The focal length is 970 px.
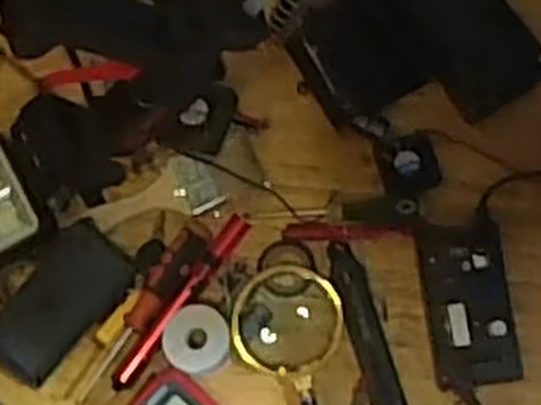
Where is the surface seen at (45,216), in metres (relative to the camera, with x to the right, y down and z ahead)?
(-0.185, 0.011, 0.817)

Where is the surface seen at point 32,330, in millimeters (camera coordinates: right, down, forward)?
(-194, 105, 816)

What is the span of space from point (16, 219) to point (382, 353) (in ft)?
1.049

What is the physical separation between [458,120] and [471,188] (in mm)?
62

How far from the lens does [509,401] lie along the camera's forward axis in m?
0.795

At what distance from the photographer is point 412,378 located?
2.617 feet

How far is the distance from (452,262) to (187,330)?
221 millimetres

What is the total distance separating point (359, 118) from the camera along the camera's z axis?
2.736ft

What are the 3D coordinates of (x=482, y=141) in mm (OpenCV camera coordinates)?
(183, -53, 822)

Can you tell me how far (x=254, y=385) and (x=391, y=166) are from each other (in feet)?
0.716

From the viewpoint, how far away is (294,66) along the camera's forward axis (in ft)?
2.755

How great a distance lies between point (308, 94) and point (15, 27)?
1.180 feet

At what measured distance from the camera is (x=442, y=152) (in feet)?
2.705

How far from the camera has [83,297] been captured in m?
0.827

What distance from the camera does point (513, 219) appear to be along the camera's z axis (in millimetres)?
804

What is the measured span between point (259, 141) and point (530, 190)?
23.7cm

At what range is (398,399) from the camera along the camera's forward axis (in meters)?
0.789

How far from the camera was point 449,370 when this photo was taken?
0.767 metres
